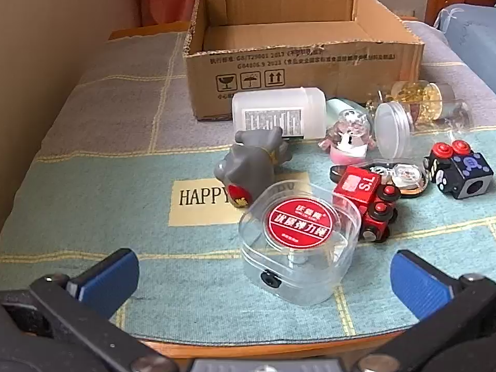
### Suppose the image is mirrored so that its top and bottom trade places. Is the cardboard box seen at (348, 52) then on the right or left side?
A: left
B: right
B

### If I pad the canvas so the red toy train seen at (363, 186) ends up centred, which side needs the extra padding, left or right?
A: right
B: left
A

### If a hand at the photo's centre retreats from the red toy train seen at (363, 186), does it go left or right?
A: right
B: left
B

